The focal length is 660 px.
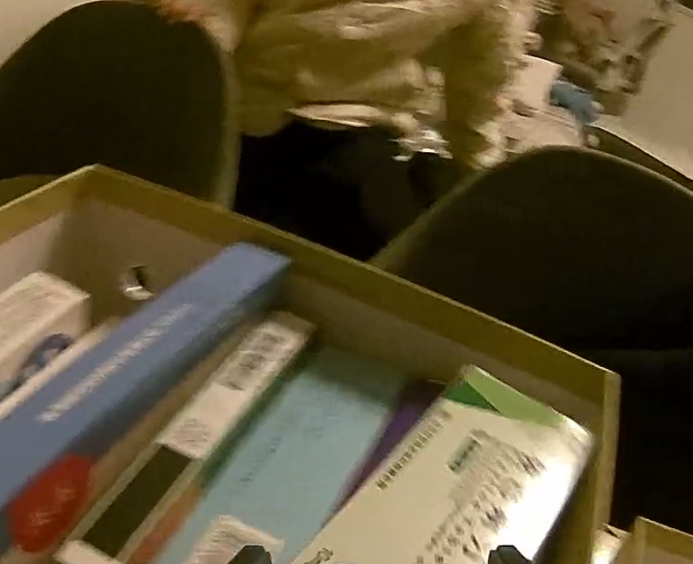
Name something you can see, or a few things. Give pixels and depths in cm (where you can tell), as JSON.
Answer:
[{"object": "green-white pack", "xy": [447, 527], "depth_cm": 13.3}, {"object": "cardboard box", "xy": [587, 427]}]

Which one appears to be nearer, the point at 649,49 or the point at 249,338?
the point at 249,338

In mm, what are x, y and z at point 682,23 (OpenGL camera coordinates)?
(2093, 1742, -3709)

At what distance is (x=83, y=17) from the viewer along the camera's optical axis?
70.7 centimetres

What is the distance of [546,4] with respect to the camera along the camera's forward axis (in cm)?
351.2

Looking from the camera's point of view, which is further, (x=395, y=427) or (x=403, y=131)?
(x=403, y=131)

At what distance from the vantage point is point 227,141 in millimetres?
664

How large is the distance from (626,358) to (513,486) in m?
0.47

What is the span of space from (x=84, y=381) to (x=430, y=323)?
0.349ft

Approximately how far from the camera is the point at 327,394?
203 mm

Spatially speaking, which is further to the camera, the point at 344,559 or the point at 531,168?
the point at 531,168

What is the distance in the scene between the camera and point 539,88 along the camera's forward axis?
261.7 cm

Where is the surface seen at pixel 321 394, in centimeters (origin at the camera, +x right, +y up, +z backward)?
(-0.8, -3.4, -20.3)

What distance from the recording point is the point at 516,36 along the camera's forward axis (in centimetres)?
103.2

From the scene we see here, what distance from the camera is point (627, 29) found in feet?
12.42

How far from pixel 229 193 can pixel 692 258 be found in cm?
45.4

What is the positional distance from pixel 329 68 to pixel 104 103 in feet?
1.18

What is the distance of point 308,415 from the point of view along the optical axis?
19.5cm
